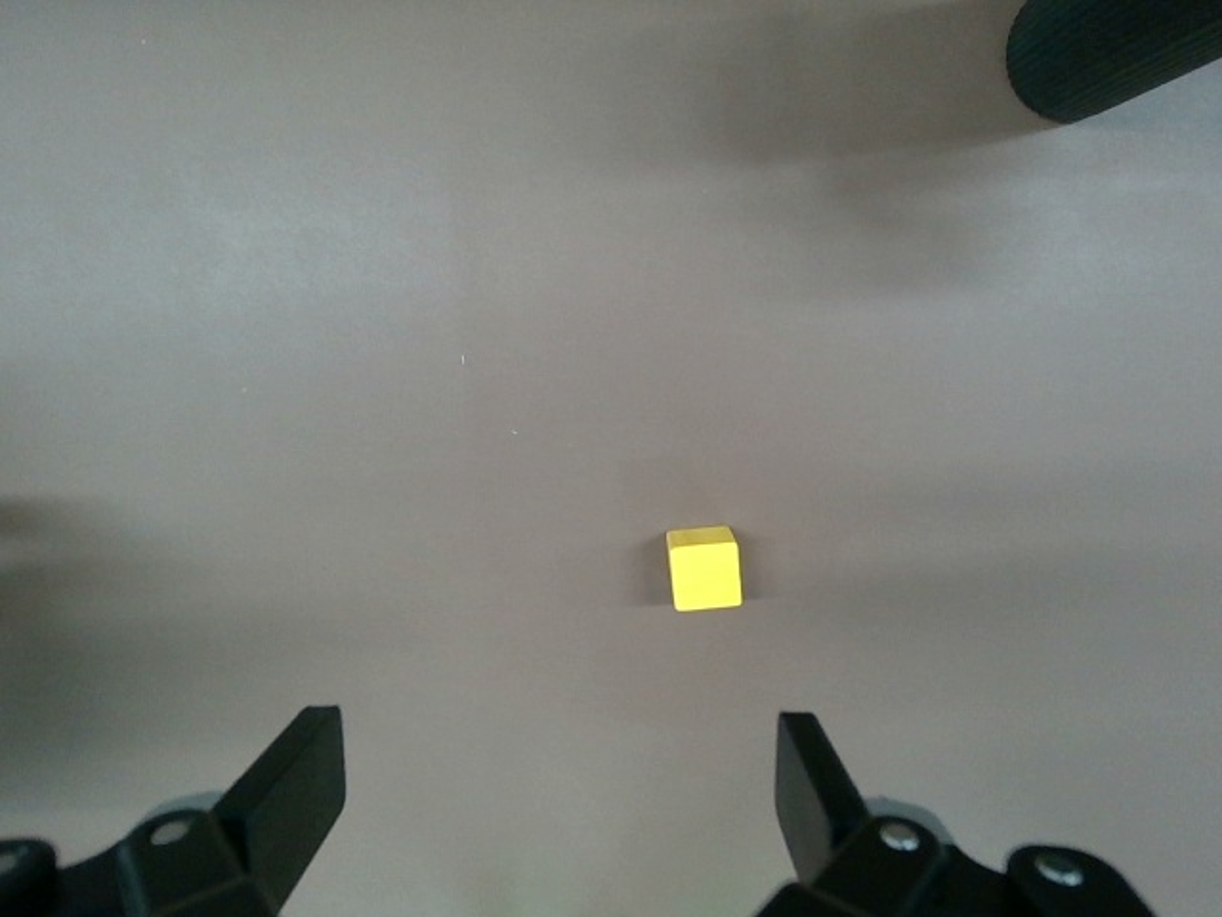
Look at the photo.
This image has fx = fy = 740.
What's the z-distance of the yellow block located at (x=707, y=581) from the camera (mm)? 541 mm
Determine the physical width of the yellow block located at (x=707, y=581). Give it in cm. 4.8 cm
